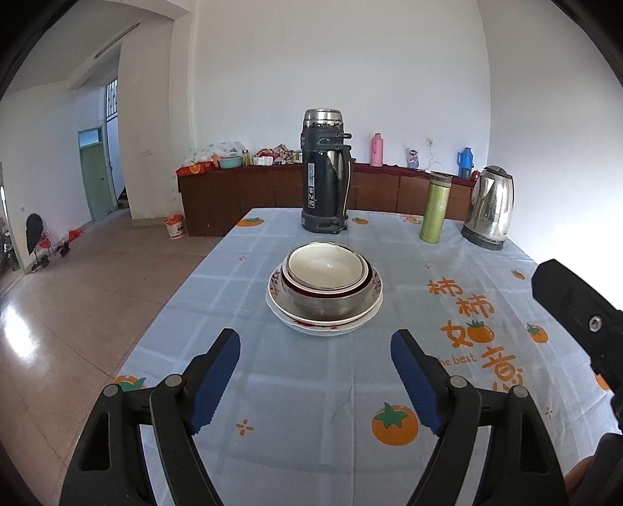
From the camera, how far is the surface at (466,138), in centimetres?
Looks like 205.4 cm.
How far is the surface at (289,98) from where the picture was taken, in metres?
Its depth is about 2.153 m.
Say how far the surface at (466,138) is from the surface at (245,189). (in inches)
My estimate is 101.7 in.
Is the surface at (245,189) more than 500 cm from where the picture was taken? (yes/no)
no
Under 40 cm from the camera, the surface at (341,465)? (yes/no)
yes
